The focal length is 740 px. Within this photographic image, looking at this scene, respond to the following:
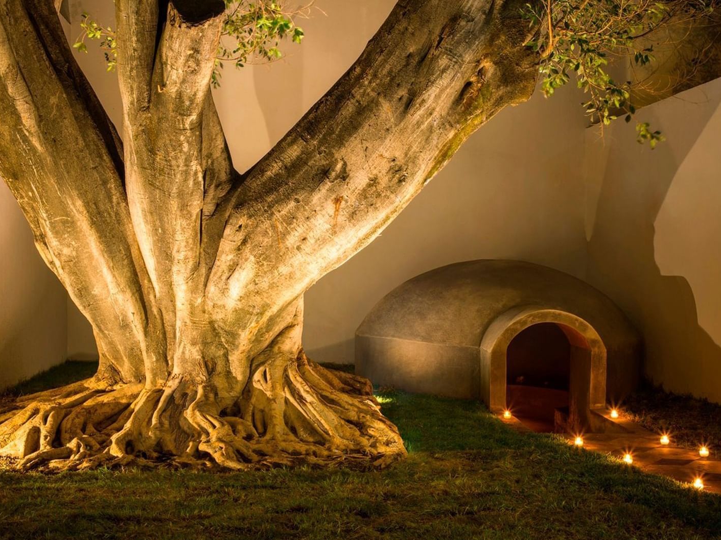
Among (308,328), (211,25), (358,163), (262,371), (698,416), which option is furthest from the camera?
(308,328)

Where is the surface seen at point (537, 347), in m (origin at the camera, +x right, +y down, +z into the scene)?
(2.37, 1.05, 10.12)

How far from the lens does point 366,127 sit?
496cm

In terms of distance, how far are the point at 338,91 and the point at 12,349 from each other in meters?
5.13

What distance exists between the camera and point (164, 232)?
529 cm

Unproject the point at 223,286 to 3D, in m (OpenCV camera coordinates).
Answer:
(-1.01, 0.12, 5.39)

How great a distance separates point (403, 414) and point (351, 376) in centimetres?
74

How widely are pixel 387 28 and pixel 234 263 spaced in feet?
6.43

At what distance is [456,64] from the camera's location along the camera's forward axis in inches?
191

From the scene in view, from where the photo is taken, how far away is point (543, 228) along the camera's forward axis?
10639 mm

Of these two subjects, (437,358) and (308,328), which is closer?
(437,358)

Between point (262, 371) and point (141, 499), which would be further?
point (262, 371)

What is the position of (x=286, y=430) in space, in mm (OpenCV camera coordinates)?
(-579, 1248, 5749)

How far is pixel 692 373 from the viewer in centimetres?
817

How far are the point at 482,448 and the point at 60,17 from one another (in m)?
7.48

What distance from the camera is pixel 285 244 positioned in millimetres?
5181

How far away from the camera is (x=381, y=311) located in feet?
29.3

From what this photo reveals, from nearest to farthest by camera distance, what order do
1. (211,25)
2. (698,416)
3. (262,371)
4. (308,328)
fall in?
(211,25) → (262,371) → (698,416) → (308,328)

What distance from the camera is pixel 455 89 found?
497cm

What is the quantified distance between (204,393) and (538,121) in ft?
22.3

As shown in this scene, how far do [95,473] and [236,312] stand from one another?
1491 mm

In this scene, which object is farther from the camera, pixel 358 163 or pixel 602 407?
pixel 602 407

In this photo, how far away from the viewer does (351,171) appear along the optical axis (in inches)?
197
